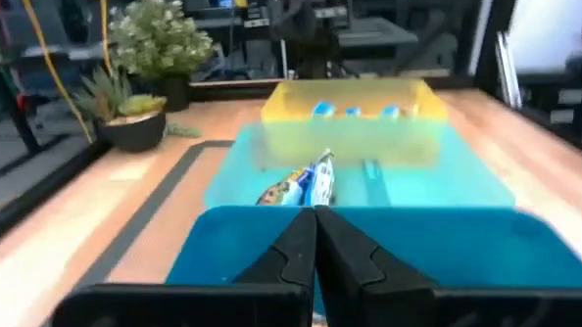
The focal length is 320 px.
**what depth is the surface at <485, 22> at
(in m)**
Its depth is about 0.66 m.

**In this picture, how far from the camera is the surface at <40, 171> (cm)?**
I'd say 248 cm.

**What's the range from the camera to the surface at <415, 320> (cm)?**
Approximately 4 cm.

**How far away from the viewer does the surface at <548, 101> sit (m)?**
The surface at <548, 101> sits about 0.69 m away.

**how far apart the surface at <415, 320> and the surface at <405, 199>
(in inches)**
My estimate is 14 in.

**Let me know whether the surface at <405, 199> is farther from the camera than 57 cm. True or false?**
False.

